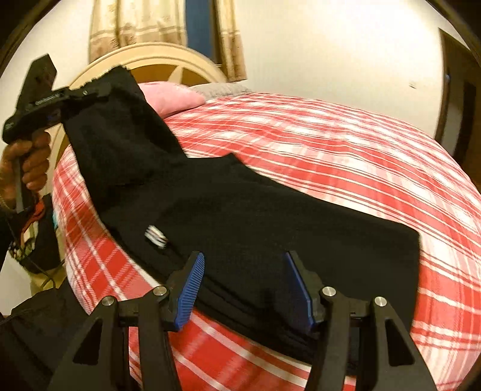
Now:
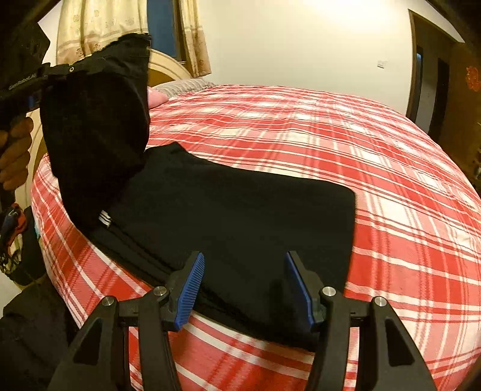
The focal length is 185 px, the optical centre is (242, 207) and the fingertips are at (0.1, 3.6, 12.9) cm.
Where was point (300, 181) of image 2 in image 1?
[370, 217]
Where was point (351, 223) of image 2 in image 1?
[417, 264]
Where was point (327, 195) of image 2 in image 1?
[394, 234]
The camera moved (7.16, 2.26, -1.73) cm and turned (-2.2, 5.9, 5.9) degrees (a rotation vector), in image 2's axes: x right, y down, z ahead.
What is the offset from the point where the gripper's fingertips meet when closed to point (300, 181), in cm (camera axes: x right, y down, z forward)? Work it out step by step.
Match in image 1: (370, 217)
Lens distortion: too large to triangulate
Estimated depth ≈ 20.5 cm
Right of the camera ≈ 6.7 cm
Down from the camera ≈ -2.9 cm
Offset = (right, down, depth) − fingertips = (6.7, -2.9, 20.5) − (0.1, 3.6, 12.9) = (6.6, -6.5, 7.6) cm
Is that point where the fingertips would close? no
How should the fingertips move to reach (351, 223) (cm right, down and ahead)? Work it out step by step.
Match in image 1: (417, 264)
Lens distortion: too large to triangulate
Estimated depth ≈ 16.9 cm
Right of the camera ≈ 11.4 cm
Down from the camera ≈ 1.8 cm
Offset = (right, down, depth) − fingertips = (11.4, 1.8, 16.9) − (0.1, 3.6, 12.9) = (11.3, -1.8, 4.0) cm
Is that point where the fingertips would close? no
